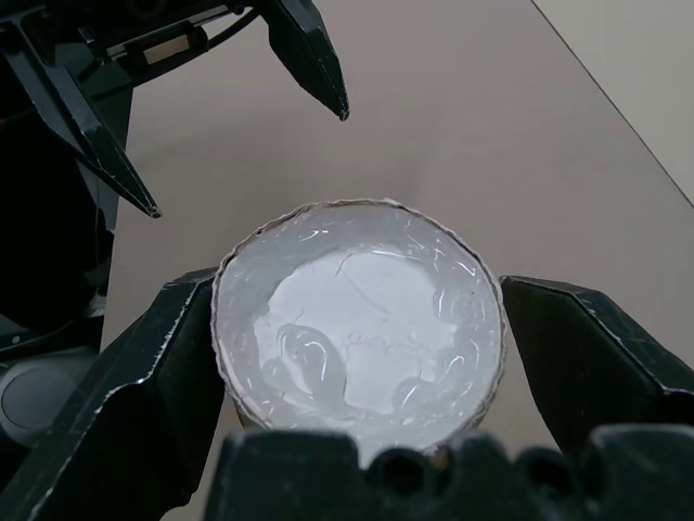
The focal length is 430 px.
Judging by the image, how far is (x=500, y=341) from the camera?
75mm

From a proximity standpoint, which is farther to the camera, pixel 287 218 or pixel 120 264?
pixel 120 264

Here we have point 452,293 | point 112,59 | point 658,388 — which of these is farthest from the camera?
point 112,59

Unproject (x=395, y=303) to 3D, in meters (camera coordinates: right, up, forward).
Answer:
(0.010, -0.009, 0.085)

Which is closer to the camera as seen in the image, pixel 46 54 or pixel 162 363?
pixel 162 363

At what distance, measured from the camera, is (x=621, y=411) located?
2.51 inches

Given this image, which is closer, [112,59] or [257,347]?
[257,347]

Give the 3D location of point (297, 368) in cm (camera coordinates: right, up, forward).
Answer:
(-0.8, -1.9, 7.7)

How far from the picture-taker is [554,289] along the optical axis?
83 millimetres

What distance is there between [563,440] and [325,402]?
1.74 inches

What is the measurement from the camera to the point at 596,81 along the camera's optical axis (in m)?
0.357

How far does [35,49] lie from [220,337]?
114mm

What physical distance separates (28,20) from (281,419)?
0.140m

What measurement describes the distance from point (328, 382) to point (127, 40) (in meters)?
0.147

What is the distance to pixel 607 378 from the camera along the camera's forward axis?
67 millimetres

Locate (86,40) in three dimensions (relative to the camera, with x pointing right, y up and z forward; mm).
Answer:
(-87, 73, 144)

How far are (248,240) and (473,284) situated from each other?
0.045 metres

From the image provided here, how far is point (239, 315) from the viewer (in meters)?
0.079

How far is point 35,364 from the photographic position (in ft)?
1.284

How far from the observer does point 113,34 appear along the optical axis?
0.149m

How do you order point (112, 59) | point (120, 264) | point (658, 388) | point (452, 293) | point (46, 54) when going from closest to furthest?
point (658, 388)
point (452, 293)
point (46, 54)
point (112, 59)
point (120, 264)

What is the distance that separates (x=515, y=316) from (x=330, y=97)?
0.109m

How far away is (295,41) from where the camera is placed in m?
0.162
